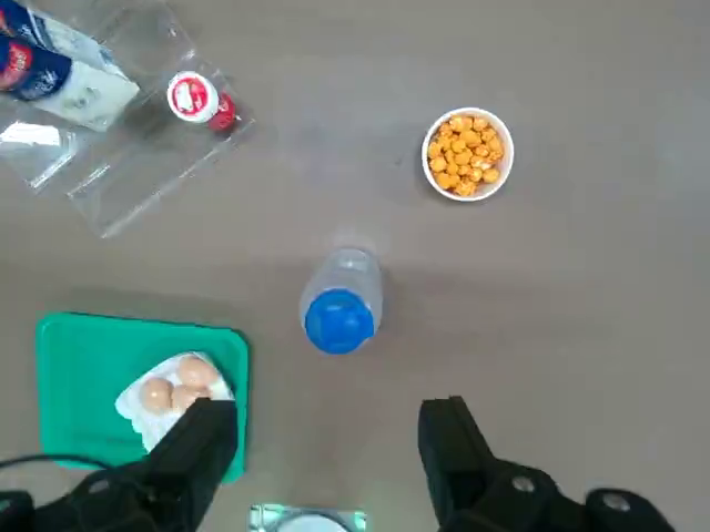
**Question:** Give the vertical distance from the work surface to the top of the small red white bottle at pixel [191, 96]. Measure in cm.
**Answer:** 11.1

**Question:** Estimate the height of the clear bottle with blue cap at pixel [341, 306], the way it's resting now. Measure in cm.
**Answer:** 24.8

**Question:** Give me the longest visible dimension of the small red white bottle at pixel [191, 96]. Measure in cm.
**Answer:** 9.2

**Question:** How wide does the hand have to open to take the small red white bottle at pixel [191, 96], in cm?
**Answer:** 5.1

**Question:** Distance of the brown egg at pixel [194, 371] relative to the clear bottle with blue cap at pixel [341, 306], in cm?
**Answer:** 36.7

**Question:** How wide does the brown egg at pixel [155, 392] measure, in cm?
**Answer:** 4.7

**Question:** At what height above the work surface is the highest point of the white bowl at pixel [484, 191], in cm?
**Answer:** 6.3

